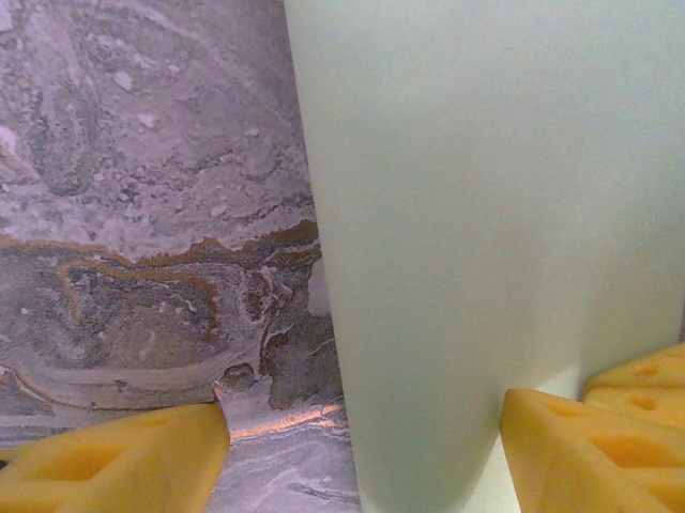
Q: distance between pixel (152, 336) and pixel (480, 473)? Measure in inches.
3
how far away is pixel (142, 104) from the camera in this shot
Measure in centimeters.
7
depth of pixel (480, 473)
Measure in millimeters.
105
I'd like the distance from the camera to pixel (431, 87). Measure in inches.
3
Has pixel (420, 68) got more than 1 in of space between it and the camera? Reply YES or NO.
YES
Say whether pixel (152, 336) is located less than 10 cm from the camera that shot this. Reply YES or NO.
YES
